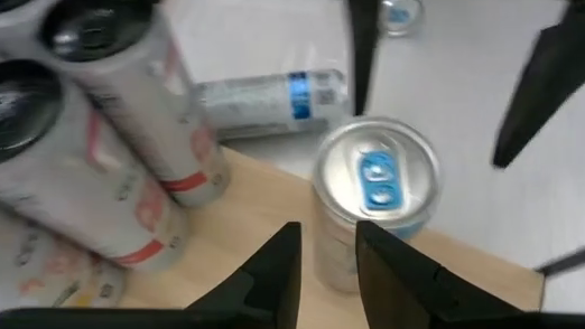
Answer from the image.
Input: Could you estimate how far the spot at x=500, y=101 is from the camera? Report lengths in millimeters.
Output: ~372 millimeters
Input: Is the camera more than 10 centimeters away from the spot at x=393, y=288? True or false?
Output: false
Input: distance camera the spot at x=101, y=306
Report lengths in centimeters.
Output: ~22.9 centimeters
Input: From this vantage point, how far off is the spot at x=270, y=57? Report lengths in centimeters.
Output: ~42.2 centimeters
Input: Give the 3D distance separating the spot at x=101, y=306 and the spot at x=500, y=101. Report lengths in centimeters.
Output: ~39.8 centimeters
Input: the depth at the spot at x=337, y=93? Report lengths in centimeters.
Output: ~32.4 centimeters
